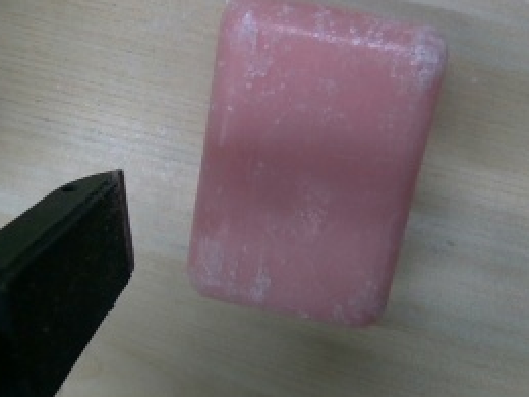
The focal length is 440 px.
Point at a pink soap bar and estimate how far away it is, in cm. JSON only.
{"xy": [320, 157], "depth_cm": 10.1}
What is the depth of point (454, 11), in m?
0.121
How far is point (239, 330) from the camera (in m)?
0.146
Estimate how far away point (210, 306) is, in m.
0.145
